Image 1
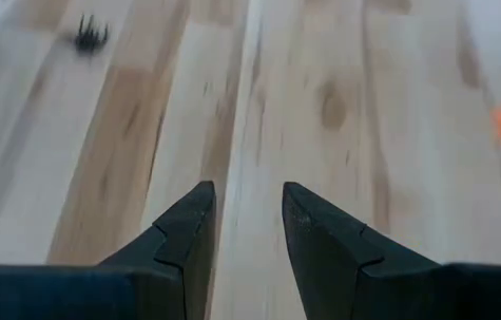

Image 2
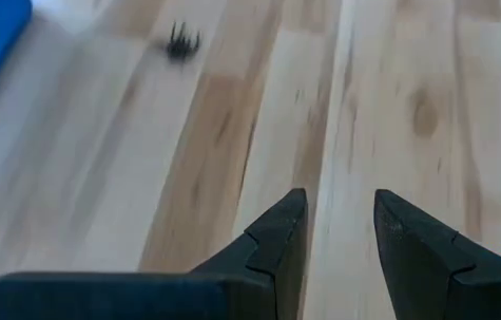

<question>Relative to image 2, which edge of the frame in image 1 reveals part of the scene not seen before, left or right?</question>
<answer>right</answer>
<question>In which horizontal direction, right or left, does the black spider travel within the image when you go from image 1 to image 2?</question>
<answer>right</answer>
